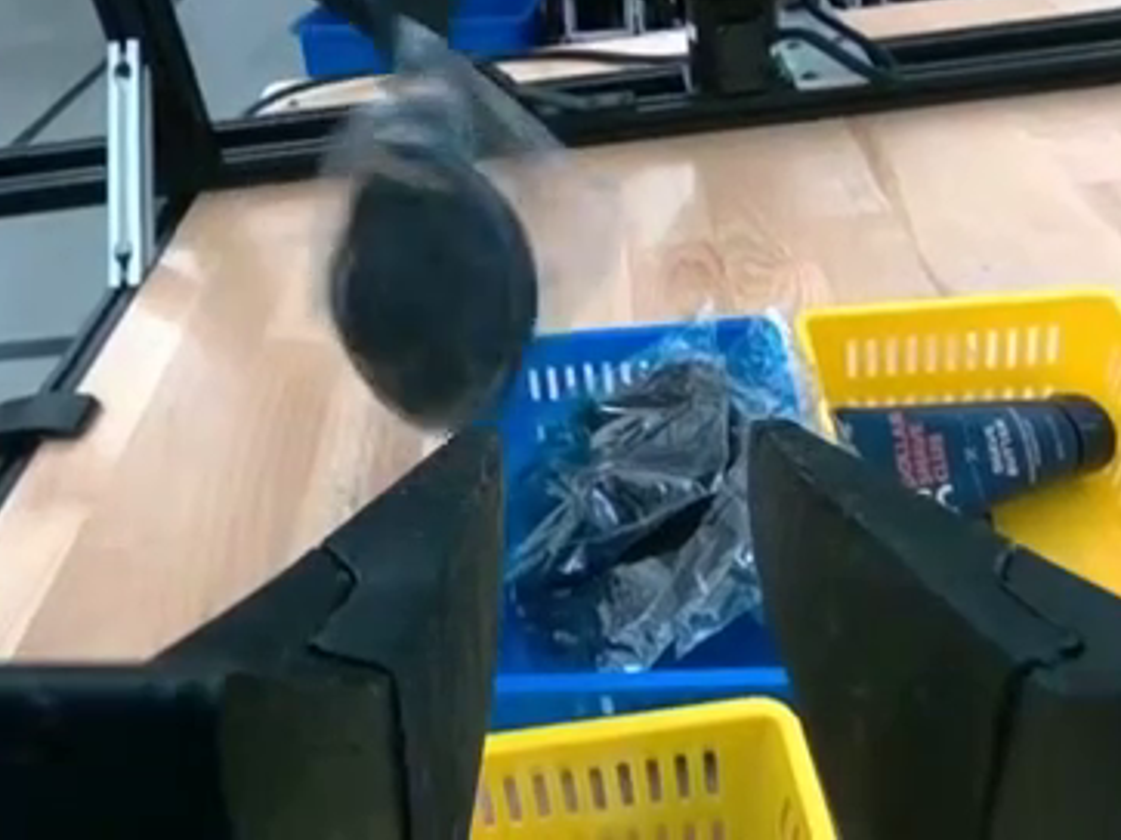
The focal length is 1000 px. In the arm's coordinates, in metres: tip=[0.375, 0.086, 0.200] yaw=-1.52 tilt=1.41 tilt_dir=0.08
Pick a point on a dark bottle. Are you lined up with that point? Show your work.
Dark bottle: at (980, 455)
Spot straight below the gripper: below the picture
Error right in the picture ≈ 0.111 m
Error up in the picture ≈ 0.169 m
Picture right, in the arm's axes = (cos(yaw), sin(yaw)) = (cos(-1.52), sin(-1.52)) = (0.051, -0.999)
Picture up, in the arm's axes = (-sin(yaw), cos(yaw)) = (0.999, 0.051)
Move = error right · picture right + error up · picture up = 0.111 · (0.051, -0.999) + 0.169 · (0.999, 0.051) = (0.174, -0.102) m
Target = tip + move = (0.375, 0.086) + (0.174, -0.102) = (0.549, -0.016) m
Length of the move = √(0.174² + (-0.102)²) = 0.202 m
Lined up (within 0.02 m)? 0.202 ≥ 0.02, so no
